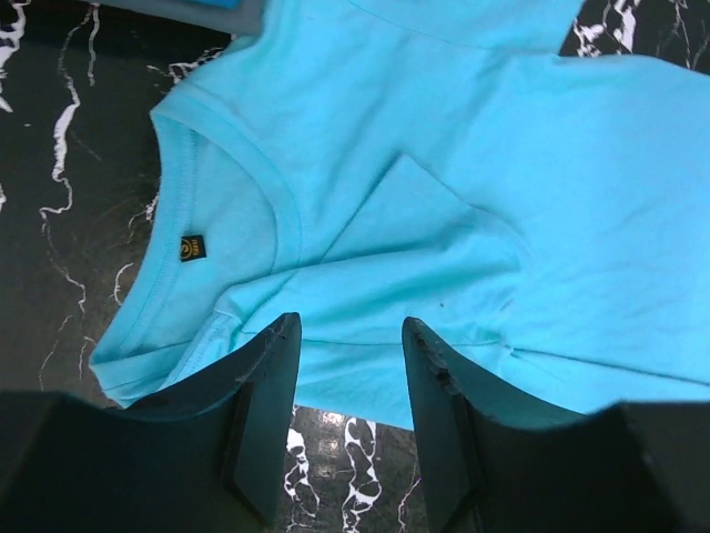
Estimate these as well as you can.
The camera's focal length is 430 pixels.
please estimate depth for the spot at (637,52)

That's 33.5 centimeters.

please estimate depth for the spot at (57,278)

That's 27.4 centimeters.

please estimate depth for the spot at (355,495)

That's 32.9 centimeters.

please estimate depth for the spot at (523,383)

That's 33.9 centimeters.

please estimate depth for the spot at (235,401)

That's 7.6 centimeters.

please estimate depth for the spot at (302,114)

That's 29.0 centimeters.

